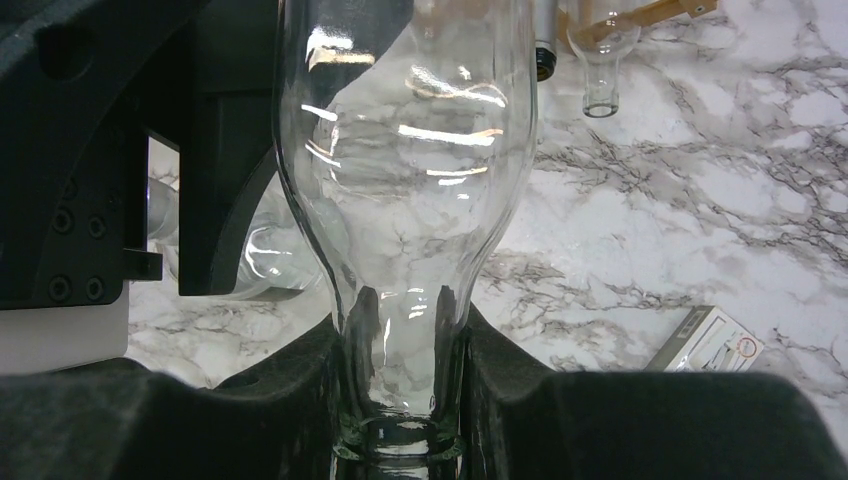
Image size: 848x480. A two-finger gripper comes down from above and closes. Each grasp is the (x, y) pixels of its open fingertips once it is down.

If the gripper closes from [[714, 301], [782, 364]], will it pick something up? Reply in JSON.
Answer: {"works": false, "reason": "slips"}

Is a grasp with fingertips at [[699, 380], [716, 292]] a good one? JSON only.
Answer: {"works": true}

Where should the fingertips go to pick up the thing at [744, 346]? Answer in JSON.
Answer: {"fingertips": [[676, 308], [739, 374]]}

